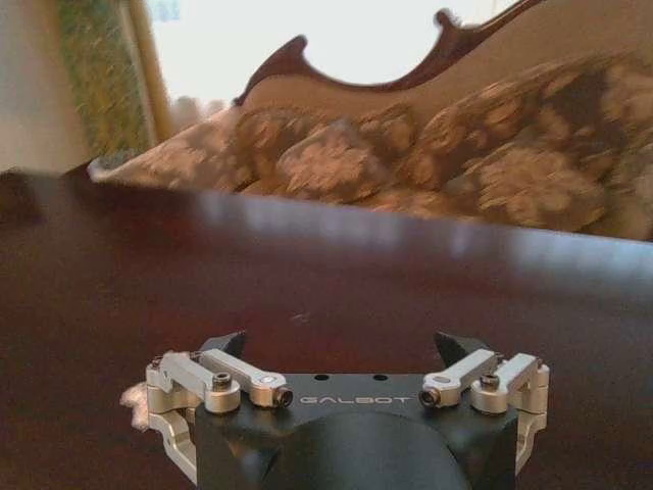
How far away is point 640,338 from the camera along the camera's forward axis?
35.2 cm

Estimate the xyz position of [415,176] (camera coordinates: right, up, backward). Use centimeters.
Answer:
(34.6, 26.1, -145.6)

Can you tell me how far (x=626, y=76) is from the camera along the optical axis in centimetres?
115.5

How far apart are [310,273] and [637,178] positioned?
3.873 feet

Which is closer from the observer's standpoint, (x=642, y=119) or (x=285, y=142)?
(x=642, y=119)

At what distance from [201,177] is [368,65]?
2.778 ft

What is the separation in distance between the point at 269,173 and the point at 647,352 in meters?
1.41

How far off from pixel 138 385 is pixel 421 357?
0.768 feet

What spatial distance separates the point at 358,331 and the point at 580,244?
0.30 meters

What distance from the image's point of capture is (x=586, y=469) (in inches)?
10.24

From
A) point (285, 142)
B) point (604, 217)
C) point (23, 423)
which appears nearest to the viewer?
point (23, 423)

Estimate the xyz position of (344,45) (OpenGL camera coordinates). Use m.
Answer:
(0.101, 0.865, -1.698)

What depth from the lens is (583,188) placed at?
115.4 centimetres

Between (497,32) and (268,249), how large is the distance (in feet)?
4.56

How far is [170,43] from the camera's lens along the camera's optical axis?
2397 mm

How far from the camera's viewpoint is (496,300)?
0.40 meters

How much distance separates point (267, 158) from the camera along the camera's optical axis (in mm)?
1579

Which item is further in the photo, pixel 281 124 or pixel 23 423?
pixel 281 124

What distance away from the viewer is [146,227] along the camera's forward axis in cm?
53.6

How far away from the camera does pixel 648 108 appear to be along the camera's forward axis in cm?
116.4

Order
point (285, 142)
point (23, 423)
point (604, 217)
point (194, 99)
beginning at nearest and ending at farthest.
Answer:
point (23, 423) < point (604, 217) < point (285, 142) < point (194, 99)

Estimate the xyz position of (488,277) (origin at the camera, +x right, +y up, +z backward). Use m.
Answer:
(0.180, -0.032, -0.428)

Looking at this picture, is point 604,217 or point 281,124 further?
point 281,124
